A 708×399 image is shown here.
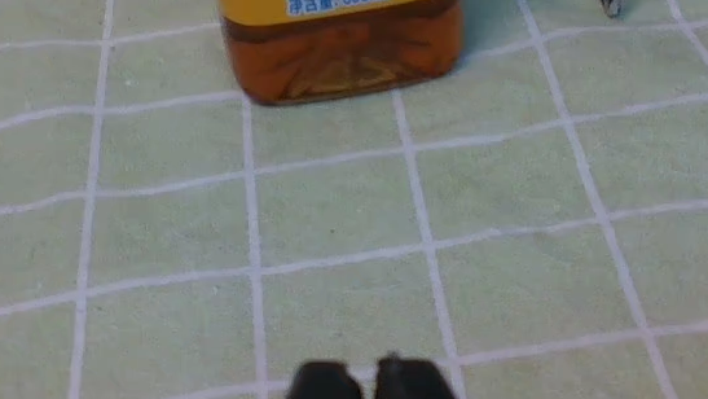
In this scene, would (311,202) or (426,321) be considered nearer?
(426,321)

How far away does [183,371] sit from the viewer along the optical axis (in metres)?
0.296

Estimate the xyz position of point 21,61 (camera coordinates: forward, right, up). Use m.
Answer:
(0.399, -0.114, 0.047)

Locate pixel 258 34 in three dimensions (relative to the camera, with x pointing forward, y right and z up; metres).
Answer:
(0.350, -0.029, 0.050)

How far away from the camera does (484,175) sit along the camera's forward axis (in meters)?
0.335

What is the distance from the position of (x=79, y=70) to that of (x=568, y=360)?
0.647 ft

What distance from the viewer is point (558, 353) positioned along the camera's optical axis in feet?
0.946

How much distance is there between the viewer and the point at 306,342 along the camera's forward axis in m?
0.299

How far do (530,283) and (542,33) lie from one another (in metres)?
0.107

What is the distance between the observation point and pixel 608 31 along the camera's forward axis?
37.7 centimetres

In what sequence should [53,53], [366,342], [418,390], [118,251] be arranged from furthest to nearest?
[53,53]
[118,251]
[366,342]
[418,390]

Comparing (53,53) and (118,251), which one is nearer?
(118,251)

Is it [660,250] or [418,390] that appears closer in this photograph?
[418,390]

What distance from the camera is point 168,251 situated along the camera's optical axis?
0.327 meters

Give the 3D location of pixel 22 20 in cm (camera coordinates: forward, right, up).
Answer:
(41.7, -11.9, 6.5)

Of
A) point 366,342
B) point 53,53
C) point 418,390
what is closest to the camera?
point 418,390

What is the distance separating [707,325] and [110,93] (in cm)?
20.1

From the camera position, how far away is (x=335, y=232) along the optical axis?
1.067 feet

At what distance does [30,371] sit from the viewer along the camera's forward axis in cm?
30.2

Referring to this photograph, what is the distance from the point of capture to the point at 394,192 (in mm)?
335

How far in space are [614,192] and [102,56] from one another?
0.590 ft

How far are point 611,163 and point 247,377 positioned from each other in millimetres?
120

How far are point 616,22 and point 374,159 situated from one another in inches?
3.85
